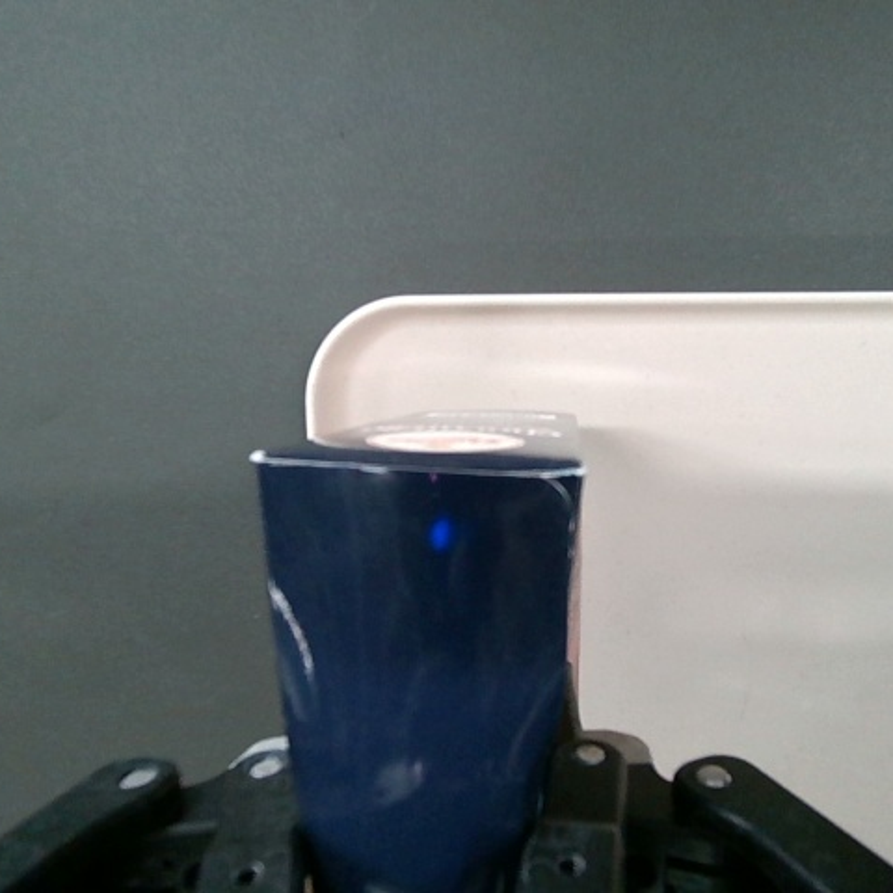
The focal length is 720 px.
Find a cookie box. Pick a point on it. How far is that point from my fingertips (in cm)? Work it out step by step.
Where the fingertips would meet: at (459, 687), depth ≈ 16.3 cm
Cookie box: at (423, 672), depth ≈ 9.4 cm
Forward = object depth - fingertip depth = 9.4 - 16.3 = -6.9 cm
Right of the fingertips ≈ 0.0 cm
Down from the fingertips ≈ -2.4 cm
Straight-line distance = sqrt(forward^2 + right^2 + down^2) = sqrt((-6.9)^2 + 0.0^2 + (-2.4)^2) = 7.3 cm
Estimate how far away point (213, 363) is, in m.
0.25
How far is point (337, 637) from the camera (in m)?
0.09
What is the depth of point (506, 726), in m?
0.10
